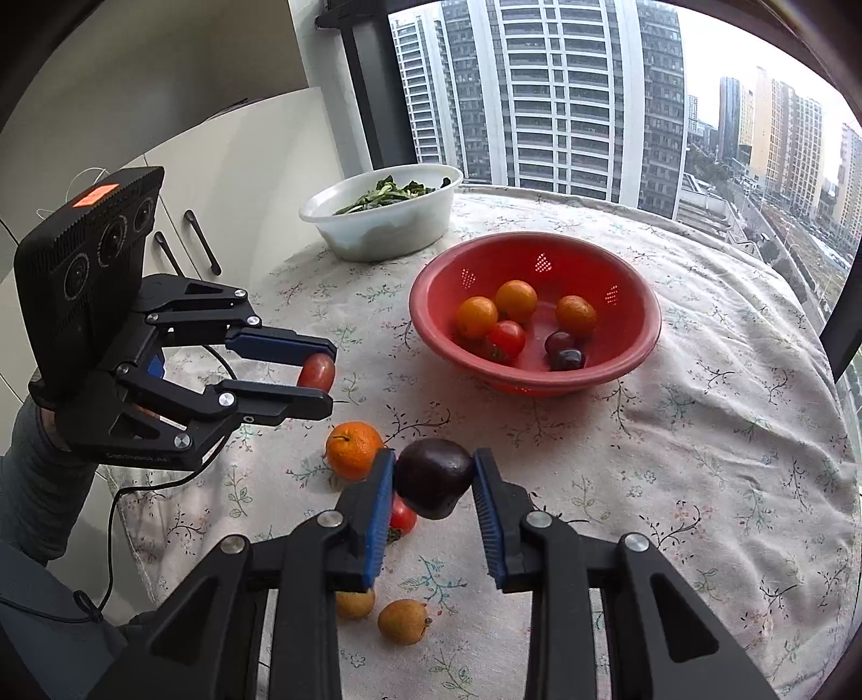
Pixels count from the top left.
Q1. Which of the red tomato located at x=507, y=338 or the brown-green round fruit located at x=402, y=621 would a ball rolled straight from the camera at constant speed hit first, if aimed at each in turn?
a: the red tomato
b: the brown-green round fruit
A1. b: the brown-green round fruit

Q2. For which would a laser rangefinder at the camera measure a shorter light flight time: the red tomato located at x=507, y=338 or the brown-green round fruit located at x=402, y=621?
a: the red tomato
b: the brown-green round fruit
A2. b: the brown-green round fruit

